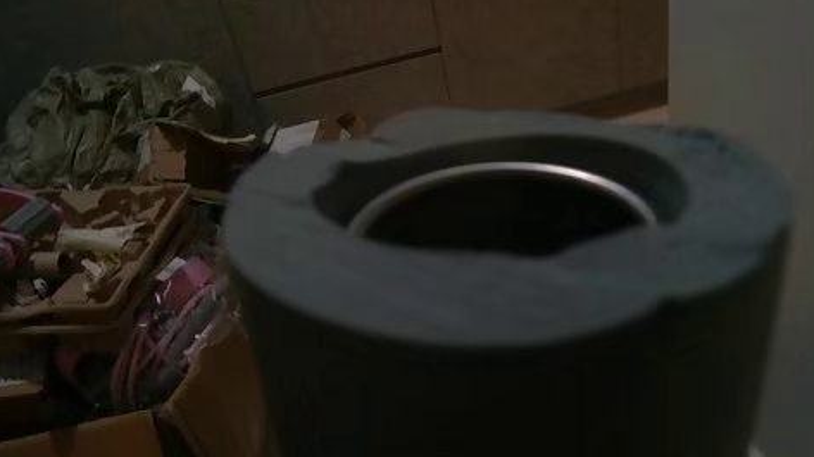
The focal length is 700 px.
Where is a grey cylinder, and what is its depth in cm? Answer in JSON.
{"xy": [514, 375], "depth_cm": 5.2}
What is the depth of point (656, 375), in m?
0.055
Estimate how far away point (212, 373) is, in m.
0.846
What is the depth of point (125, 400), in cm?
81.8
